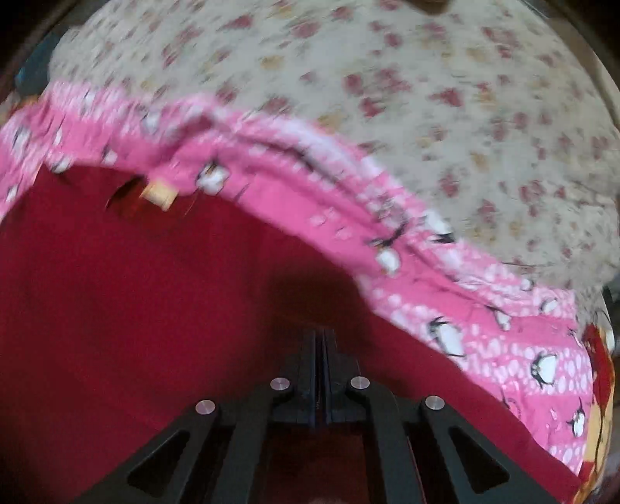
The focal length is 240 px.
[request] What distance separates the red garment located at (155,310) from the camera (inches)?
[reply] Its depth is about 4.8 in.
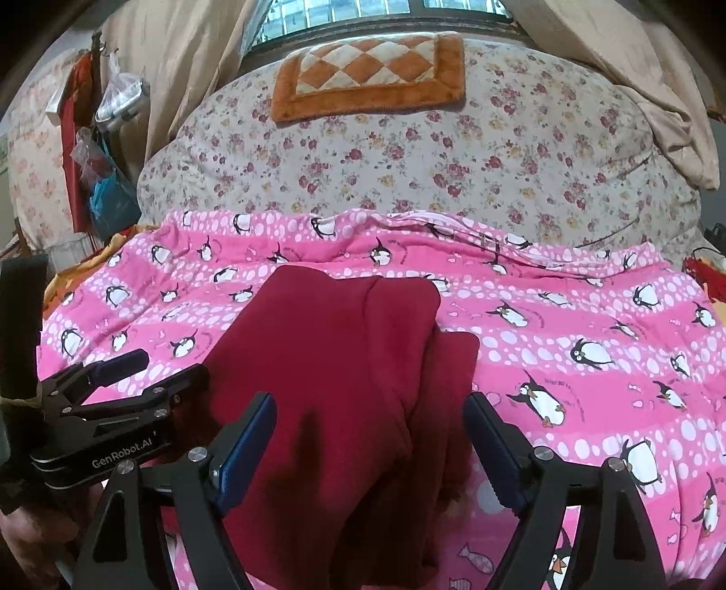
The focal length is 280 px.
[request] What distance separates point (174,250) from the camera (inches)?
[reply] Its depth is about 20.0 in.
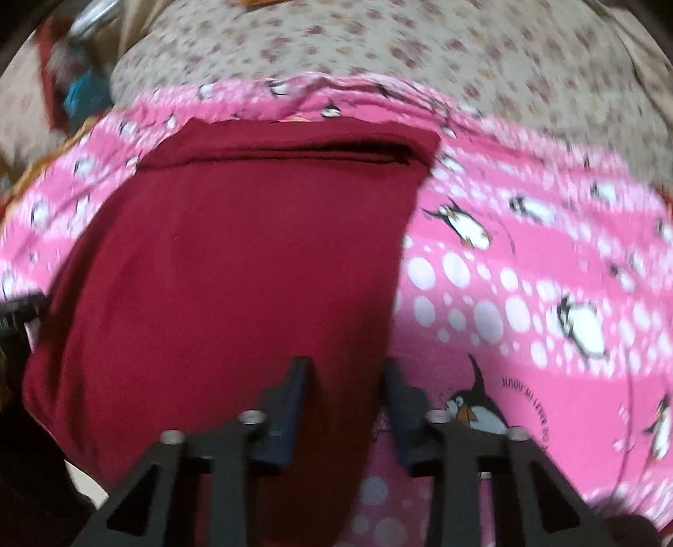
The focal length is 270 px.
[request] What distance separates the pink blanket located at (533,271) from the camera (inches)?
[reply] Its depth is about 6.1 in.
